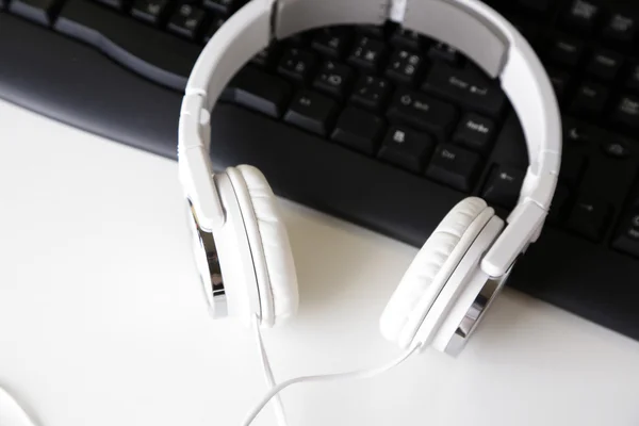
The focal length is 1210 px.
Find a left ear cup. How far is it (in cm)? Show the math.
Pixel: (266, 244)
Edge pixels: (247, 165), (283, 318)
Size in the image = sqrt((283 - 247)^2 + (318 - 165)^2) = 157 px
Physical size: about 6.7 cm
Distance from the camera = focal length * physical size / size in the image = 1210 * 6.7 / 157 = 51.6 cm
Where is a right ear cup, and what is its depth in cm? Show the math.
Pixel: (432, 269)
Edge pixels: (388, 339), (479, 198)
Size in the image = sqrt((479 - 388)^2 + (339 - 198)^2) = 168 px
Physical size: about 7.1 cm
Distance from the camera = focal length * physical size / size in the image = 1210 * 7.1 / 168 = 51.1 cm
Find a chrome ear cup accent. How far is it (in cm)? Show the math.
Pixel: (208, 265)
Edge pixels: (190, 200), (223, 317)
Size in the image = sqrt((223 - 190)^2 + (317 - 200)^2) = 122 px
Physical size: about 5.1 cm
Distance from the camera = focal length * physical size / size in the image = 1210 * 5.1 / 122 = 50.6 cm
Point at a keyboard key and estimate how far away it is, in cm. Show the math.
Pixel: (465, 88)
Edge pixels: (428, 74), (505, 104)
Size in the image = sqrt((505 - 428)^2 + (104 - 74)^2) = 83 px
Physical size: about 4.0 cm
Distance from the camera = focal length * physical size / size in the image = 1210 * 4.0 / 83 = 58.3 cm
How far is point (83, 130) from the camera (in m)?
0.588
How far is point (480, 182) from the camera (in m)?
0.569
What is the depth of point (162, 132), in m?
0.580
